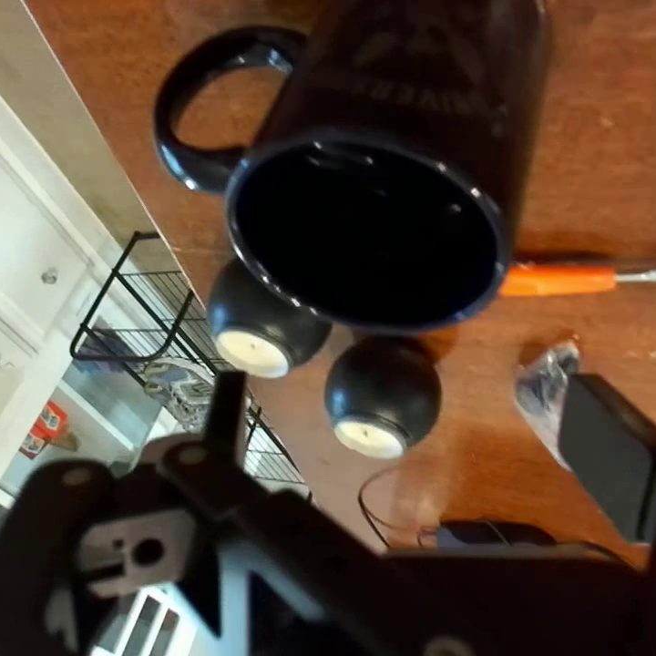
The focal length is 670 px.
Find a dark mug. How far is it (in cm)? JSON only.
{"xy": [371, 189], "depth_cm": 22.0}
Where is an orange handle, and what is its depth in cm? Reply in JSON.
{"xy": [533, 281], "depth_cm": 29.5}
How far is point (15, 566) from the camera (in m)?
0.09
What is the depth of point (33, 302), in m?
1.59
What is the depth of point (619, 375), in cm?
35.3
